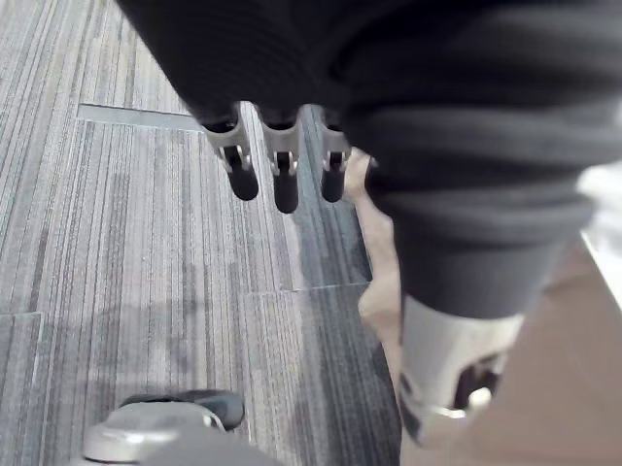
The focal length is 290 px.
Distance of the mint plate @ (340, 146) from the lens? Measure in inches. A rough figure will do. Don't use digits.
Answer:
no mint plate in view
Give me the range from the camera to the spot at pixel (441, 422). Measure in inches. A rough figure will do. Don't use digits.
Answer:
three inches
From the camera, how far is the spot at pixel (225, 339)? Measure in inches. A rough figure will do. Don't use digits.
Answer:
twenty-one inches
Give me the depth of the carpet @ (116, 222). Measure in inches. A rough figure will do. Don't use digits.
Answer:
twenty-one inches
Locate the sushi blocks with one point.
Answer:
no sushi blocks in this image
